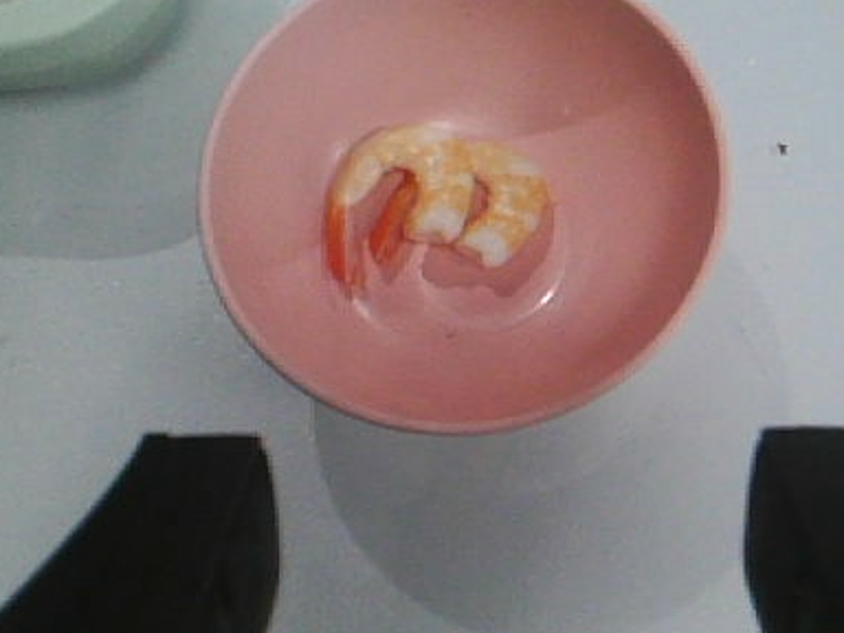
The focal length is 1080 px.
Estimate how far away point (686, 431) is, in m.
0.30
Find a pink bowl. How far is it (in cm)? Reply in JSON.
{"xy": [517, 47], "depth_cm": 31.7}
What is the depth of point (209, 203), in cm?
27.5
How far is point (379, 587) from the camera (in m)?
0.29
